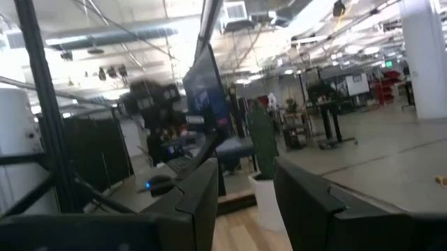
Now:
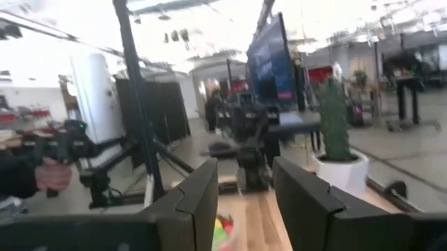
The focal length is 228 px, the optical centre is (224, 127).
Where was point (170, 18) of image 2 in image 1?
[103, 52]
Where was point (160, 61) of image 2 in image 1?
[95, 97]
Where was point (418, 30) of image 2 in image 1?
[329, 64]
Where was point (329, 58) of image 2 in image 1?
[264, 88]
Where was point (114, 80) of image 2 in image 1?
[36, 120]
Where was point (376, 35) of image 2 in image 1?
[299, 68]
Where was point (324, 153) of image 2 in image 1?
[259, 172]
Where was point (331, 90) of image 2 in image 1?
[257, 111]
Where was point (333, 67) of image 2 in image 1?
[268, 96]
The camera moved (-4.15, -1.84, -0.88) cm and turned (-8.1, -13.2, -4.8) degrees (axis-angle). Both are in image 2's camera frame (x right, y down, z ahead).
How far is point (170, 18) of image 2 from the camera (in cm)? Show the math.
In image 1: (103, 52)
Lens distortion: small
With the camera's turn undone = (103, 52) rotated by (8.1, 13.2, 4.8) degrees = (167, 15)
Shift in x = 167 - 170 = -3 px, too small to triangulate
Estimated depth ≈ 392.2 cm
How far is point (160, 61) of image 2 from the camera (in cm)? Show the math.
In image 1: (95, 97)
Lens distortion: small
With the camera's turn undone = (95, 97) rotated by (8.1, 13.2, 4.8) degrees = (159, 60)
Shift in x = 159 - 160 = -1 px, too small to triangulate
Estimated depth ≈ 463.6 cm
